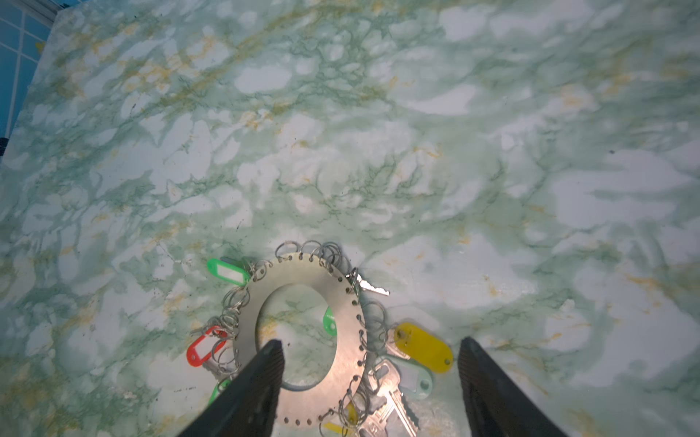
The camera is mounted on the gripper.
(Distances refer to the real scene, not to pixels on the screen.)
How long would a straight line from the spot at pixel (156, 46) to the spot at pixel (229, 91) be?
0.194m
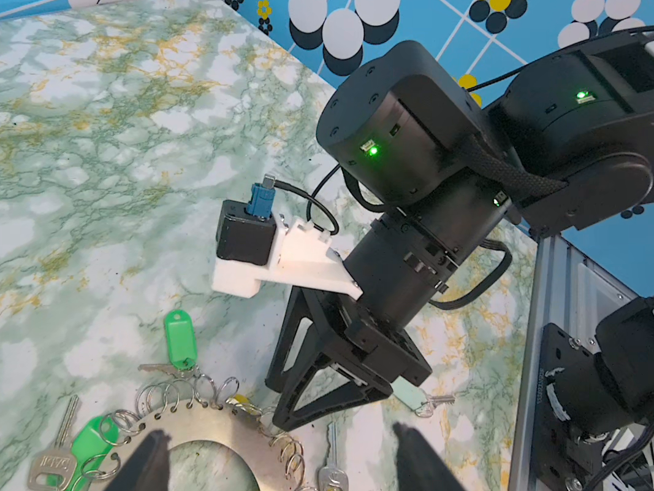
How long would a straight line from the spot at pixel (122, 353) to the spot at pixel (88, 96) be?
0.287m
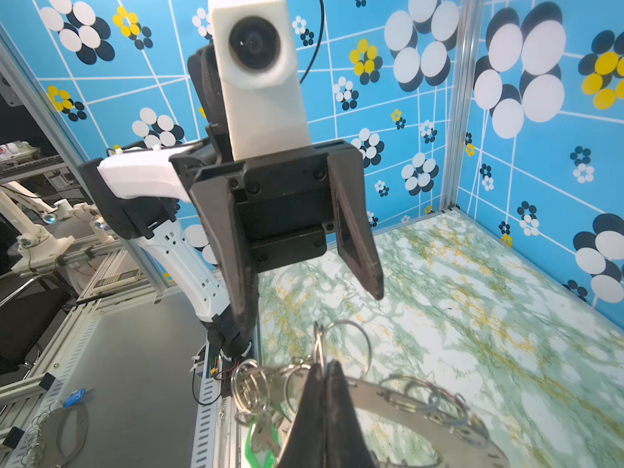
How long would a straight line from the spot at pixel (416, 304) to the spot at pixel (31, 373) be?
0.997m
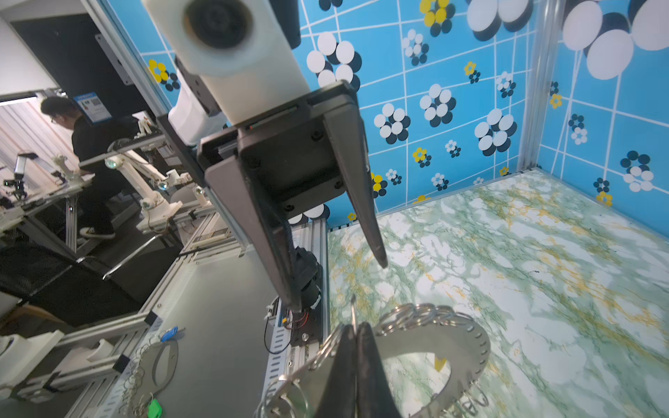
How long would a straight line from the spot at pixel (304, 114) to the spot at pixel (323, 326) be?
0.492m
